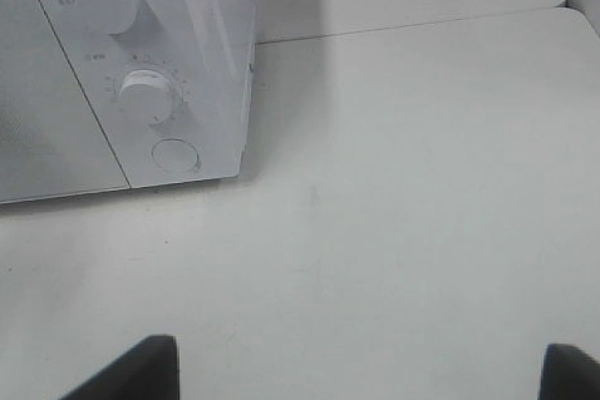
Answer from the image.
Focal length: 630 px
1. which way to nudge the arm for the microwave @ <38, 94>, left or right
Left
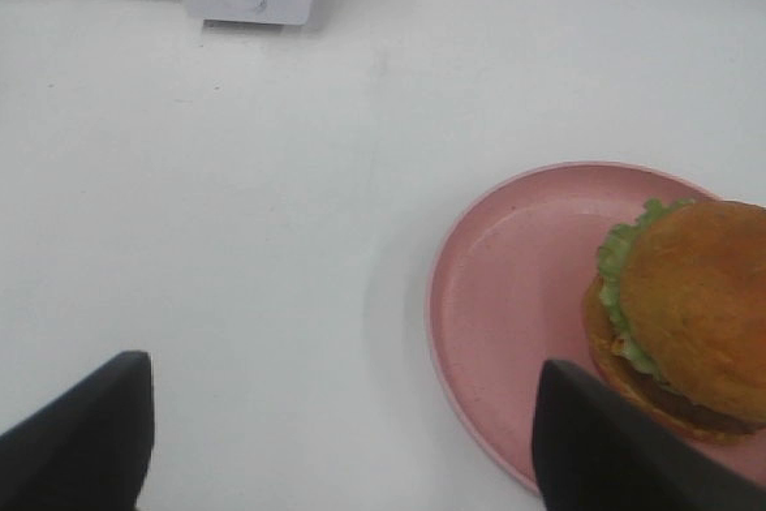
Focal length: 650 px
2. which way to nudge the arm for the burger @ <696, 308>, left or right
Right
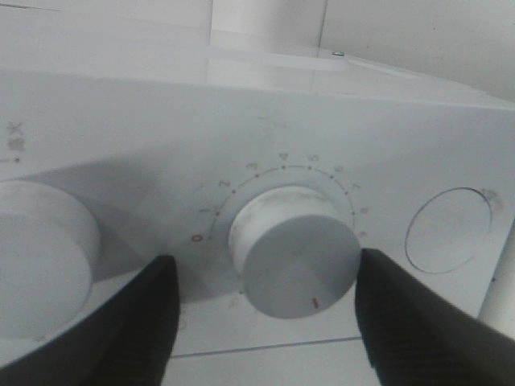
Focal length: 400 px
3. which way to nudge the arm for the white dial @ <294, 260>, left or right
Right
